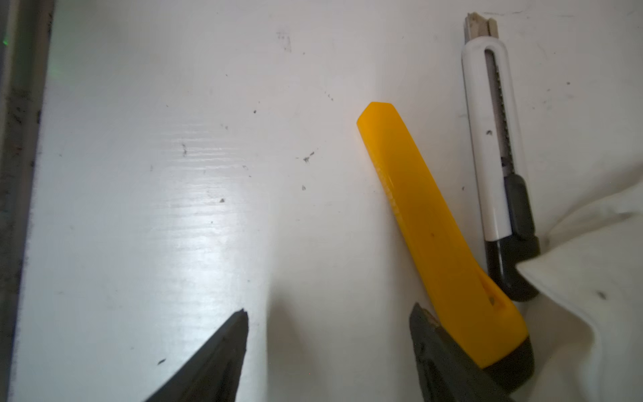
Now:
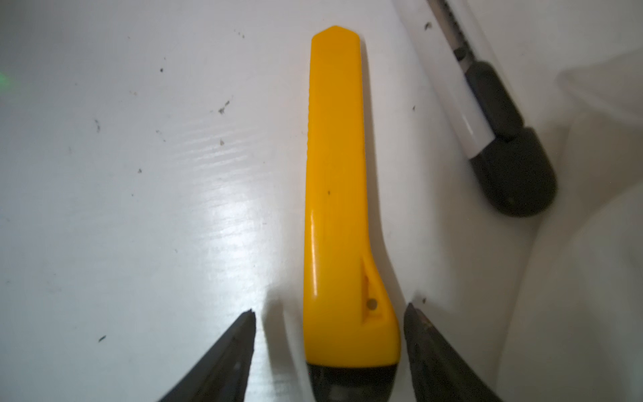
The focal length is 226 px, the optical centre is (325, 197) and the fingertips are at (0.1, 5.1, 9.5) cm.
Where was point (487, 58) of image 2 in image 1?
[522, 174]
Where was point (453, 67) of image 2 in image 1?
[497, 169]
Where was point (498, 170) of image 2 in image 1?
[505, 258]
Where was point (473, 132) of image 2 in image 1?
[496, 223]
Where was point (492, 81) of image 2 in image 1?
[522, 193]
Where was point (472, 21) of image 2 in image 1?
[519, 141]
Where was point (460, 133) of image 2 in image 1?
[486, 220]
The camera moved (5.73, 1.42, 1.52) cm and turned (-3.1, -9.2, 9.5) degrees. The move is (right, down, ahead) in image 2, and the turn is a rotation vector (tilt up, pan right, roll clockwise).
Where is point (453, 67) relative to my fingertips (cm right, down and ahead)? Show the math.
Match in image 1: (497, 169)
Lens distortion: small
Without the rotation = (497, 169) rotated by (3.1, 9.2, -9.5) degrees = (556, 115)
Parallax in x = 556 - 453 = 103 px
Pixels from centre = 556 - 325 = 231 px
Depth = (focal length * move right - pixels from centre * move ahead) / parallax = (226 * 5.73 - 231 * 1.52) / 103 = (1294.98 - 351.12) / 103 = 943.86 / 103 = 9.2 cm
Right of the camera ~ 5.2 cm
Down from the camera ~ -4.9 cm
From the fingertips = (right, down, depth) - fingertips = (5.2, -4.9, 9.2) - (0.1, 5.1, 9.5) = (5.1, -10.0, -0.3) cm
Between the fingers? no
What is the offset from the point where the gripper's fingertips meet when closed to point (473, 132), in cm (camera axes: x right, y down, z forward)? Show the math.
Match in image 1: (496, 223)
Lens distortion: small
Without the rotation = (496, 223) rotated by (3.1, 9.2, -9.5) degrees = (562, 178)
Parallax in x = 562 - 473 = 89 px
Pixels from centre = 562 - 325 = 237 px
Depth = (focal length * move right - pixels from centre * move ahead) / parallax = (226 * 5.73 - 237 * 1.52) / 89 = (1294.98 - 360.24) / 89 = 934.74 / 89 = 10.5 cm
Right of the camera ~ 6.9 cm
Down from the camera ~ -2.8 cm
From the fingertips = (right, down, depth) - fingertips = (6.9, -2.8, 10.5) - (0.1, 5.1, 9.5) = (6.8, -7.9, 1.0) cm
Between the fingers? no
